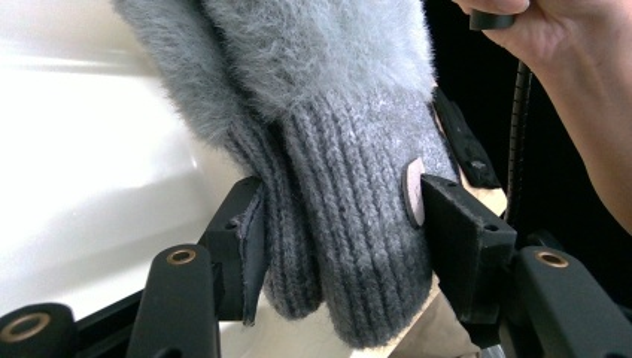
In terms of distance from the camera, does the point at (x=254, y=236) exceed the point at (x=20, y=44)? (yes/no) No.
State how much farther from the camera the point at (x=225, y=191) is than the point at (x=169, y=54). By about 17.7 cm.
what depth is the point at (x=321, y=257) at Estimated at 8.7 cm.
